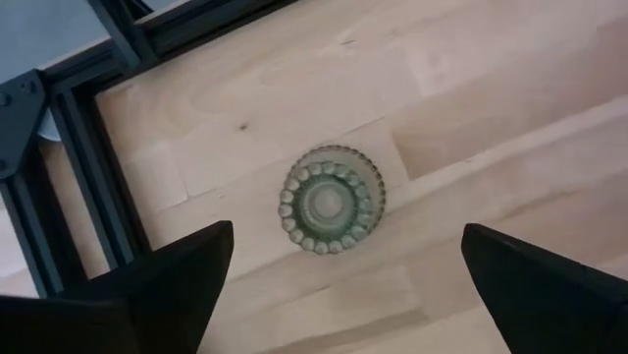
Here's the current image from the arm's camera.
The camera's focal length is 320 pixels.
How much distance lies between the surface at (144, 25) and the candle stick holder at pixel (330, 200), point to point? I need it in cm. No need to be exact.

18cm

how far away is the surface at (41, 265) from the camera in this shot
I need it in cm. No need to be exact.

22cm

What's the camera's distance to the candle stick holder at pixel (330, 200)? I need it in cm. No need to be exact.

13cm

